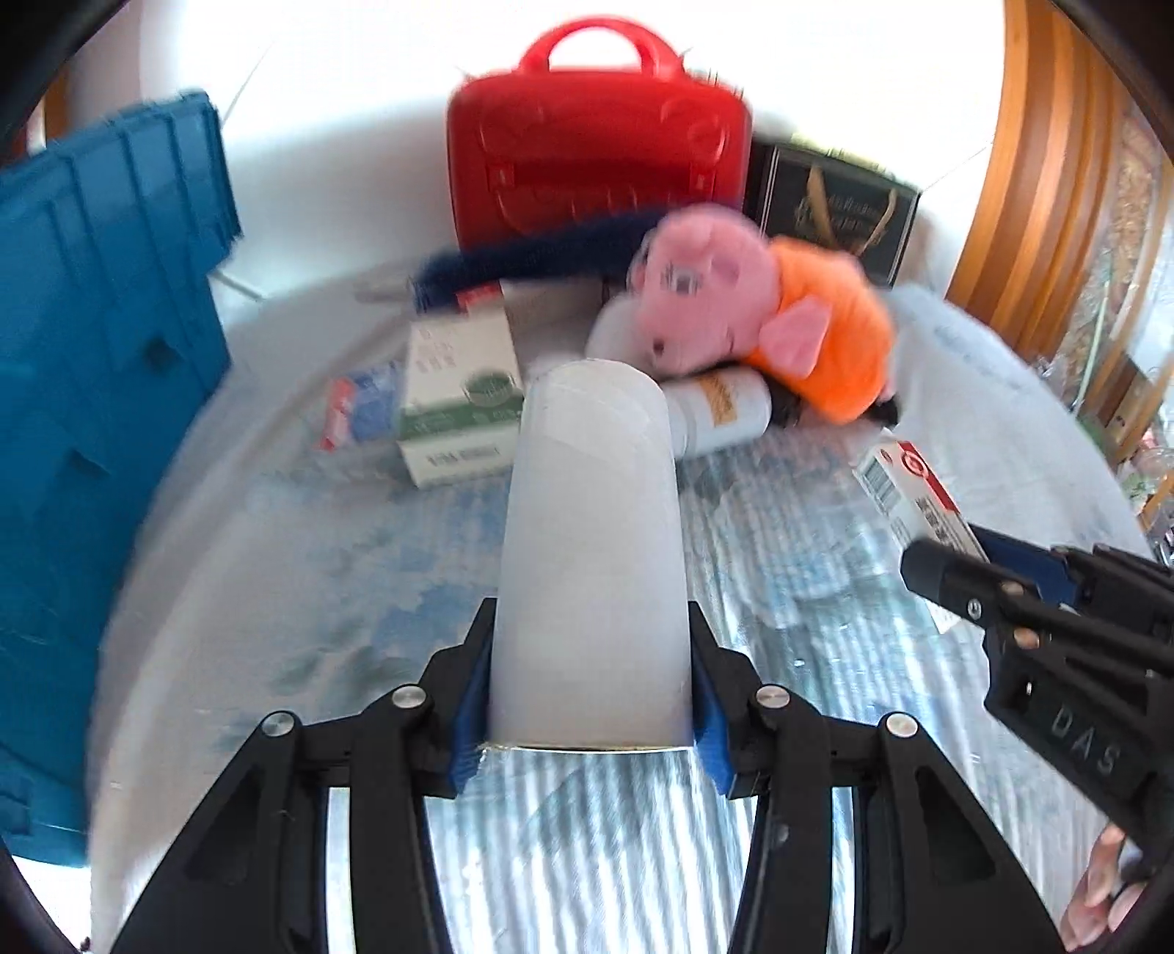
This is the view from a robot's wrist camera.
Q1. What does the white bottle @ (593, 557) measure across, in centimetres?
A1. about 5 centimetres

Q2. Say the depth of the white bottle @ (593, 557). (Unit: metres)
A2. about 0.10 metres

